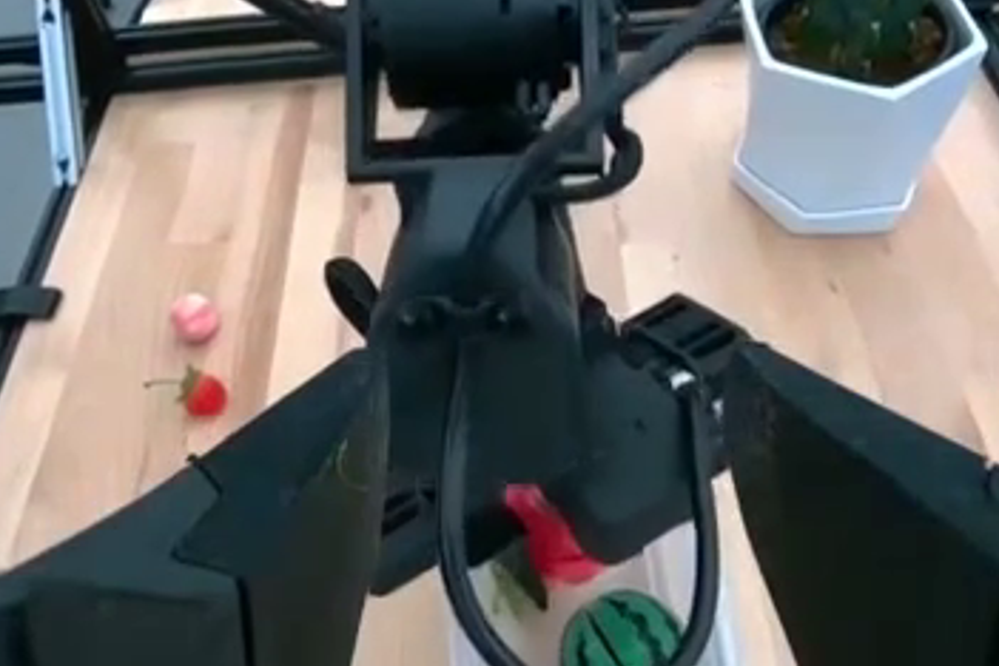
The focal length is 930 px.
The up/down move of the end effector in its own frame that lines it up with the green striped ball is 0.26 m down.
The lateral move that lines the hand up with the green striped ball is 0.06 m right.
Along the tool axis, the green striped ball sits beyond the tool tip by 0.23 m.
